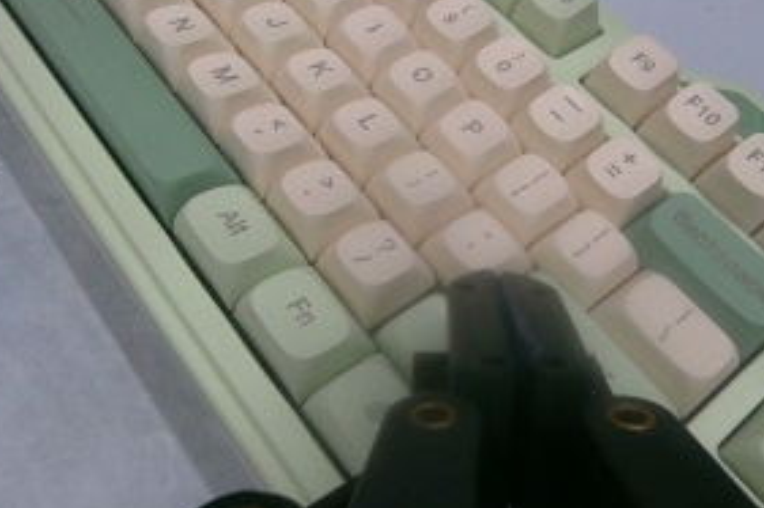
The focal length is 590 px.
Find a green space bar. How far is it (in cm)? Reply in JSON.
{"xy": [167, 153], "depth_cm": 12.0}
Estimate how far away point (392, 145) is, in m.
0.13
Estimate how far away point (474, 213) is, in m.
0.12
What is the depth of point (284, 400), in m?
0.11
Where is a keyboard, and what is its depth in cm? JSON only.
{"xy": [327, 142], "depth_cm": 13.0}
